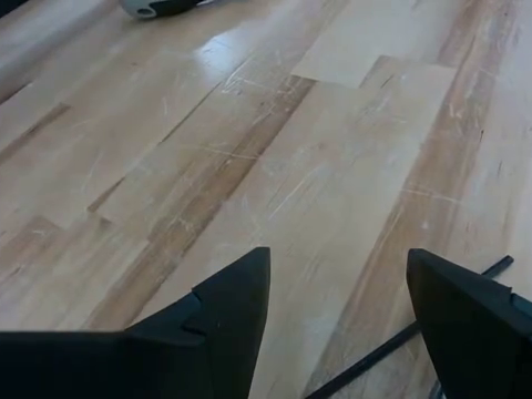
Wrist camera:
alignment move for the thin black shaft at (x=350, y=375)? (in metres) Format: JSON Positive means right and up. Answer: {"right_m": 0.005, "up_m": -0.037}
